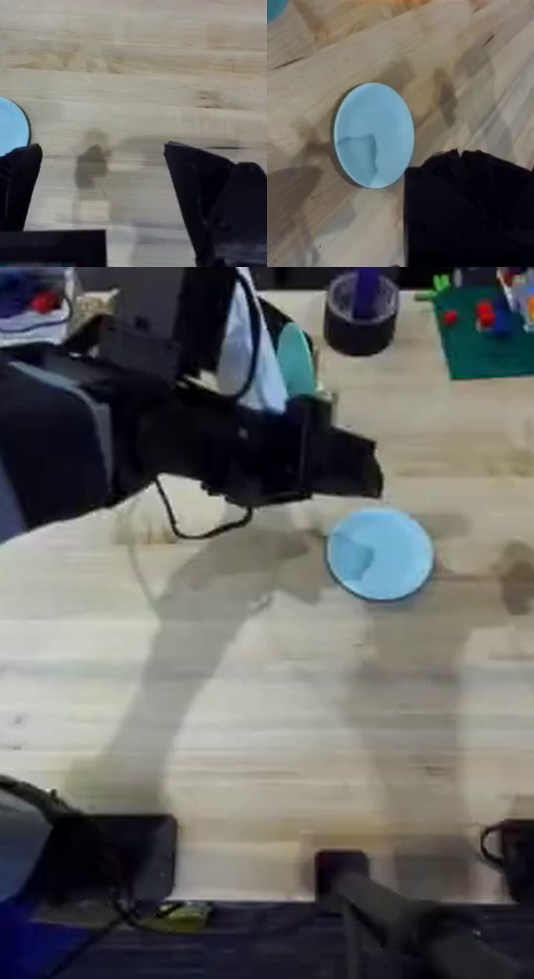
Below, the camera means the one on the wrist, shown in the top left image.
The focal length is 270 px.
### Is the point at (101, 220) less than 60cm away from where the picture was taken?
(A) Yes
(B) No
A

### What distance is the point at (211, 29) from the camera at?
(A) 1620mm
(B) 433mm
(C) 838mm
B

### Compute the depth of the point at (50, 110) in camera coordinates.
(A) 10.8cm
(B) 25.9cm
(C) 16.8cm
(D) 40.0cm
D

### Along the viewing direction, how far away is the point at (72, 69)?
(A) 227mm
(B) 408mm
B

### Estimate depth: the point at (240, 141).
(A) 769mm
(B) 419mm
B

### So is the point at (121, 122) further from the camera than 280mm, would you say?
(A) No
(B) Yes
B

